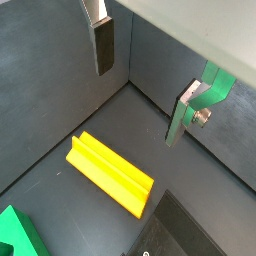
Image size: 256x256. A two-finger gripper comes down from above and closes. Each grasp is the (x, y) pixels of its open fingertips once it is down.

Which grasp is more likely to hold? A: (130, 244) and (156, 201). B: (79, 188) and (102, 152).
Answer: B

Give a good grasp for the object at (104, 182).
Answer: [[90, 194], [110, 160]]

